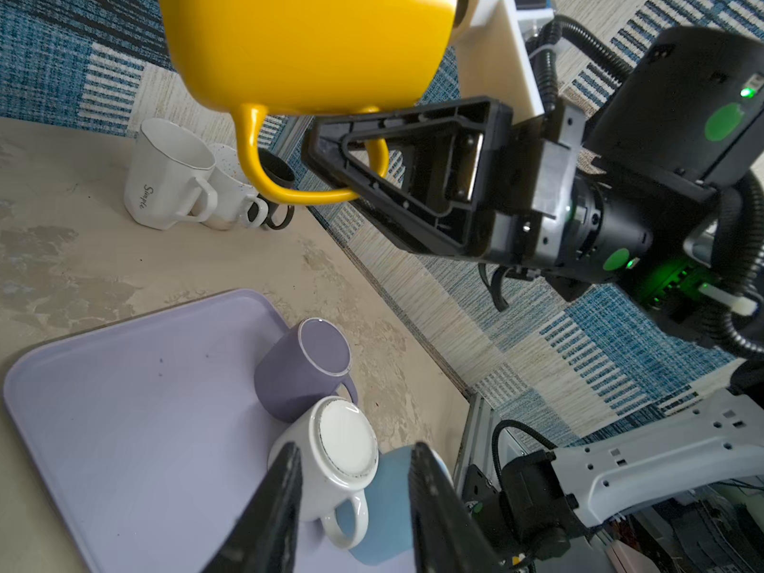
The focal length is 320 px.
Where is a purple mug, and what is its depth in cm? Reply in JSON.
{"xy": [302, 371], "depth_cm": 33.3}
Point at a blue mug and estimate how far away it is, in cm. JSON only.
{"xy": [388, 538], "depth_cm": 30.6}
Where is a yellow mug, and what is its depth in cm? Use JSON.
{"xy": [260, 56], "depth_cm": 10.3}
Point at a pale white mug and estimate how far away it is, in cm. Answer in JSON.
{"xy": [334, 436], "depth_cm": 29.5}
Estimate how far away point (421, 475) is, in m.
0.074
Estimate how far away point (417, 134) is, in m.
0.150
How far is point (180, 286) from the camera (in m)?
0.396
